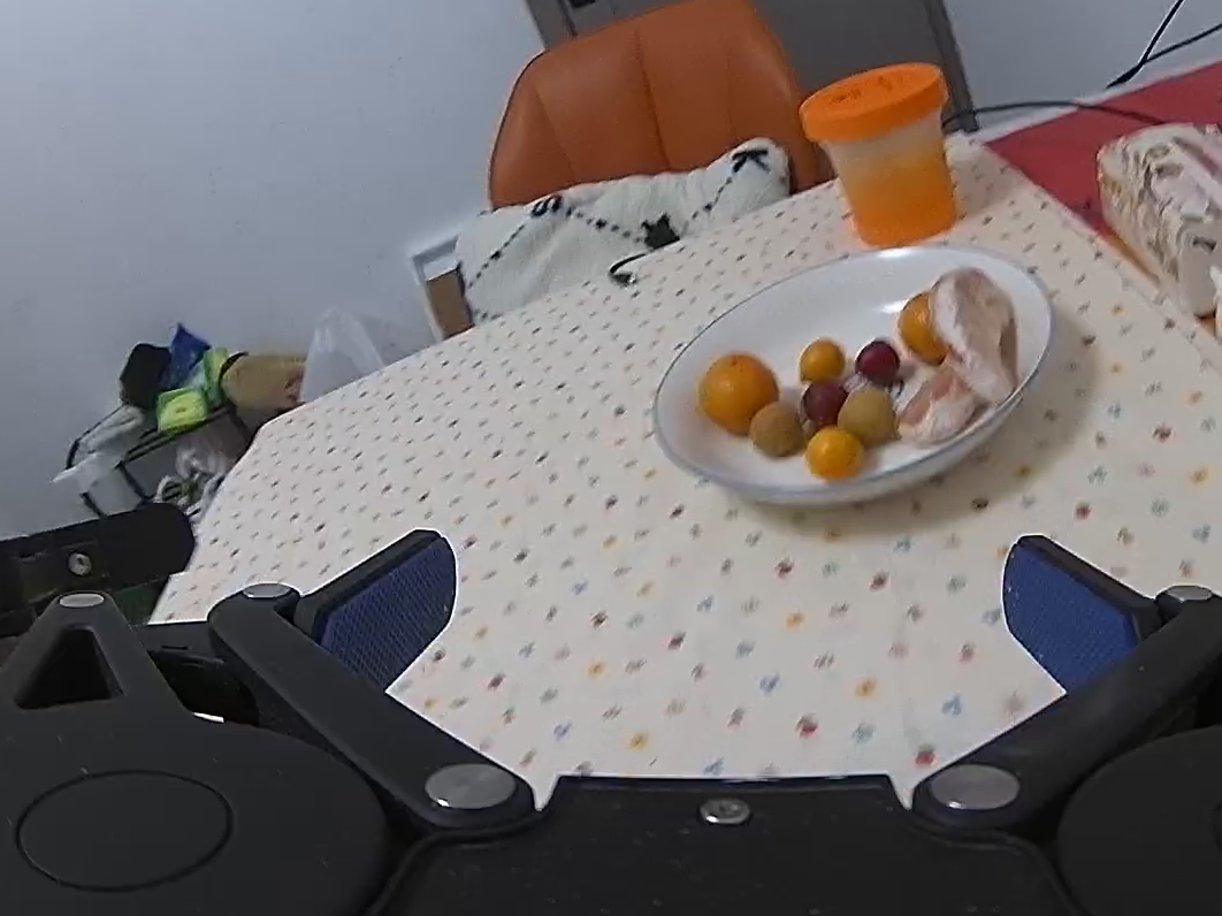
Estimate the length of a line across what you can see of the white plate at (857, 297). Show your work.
Physical size ≈ 20.2 cm
Edges: (660, 445), (1051, 314)
Size in the image = √((1051 − 660)² + (445 − 314)²) = 412 px
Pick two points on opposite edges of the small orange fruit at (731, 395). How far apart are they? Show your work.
Physical size ≈ 4.0 cm
Edges: (711, 419), (762, 361)
Size in the image = √((762 − 711)² + (419 − 361)²) = 77 px
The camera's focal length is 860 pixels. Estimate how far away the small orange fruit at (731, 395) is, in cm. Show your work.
Depth = focal length × physical size / size in the image = 860 × 4.0 / 77 = 44.7 cm
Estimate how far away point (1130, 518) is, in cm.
31.6
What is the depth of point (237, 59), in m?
1.694
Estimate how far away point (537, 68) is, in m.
1.203
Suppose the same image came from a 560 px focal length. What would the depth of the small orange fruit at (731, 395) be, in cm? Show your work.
Depth = focal length × physical size / size in the image = 560 × 4.0 / 77 = 29.1 cm
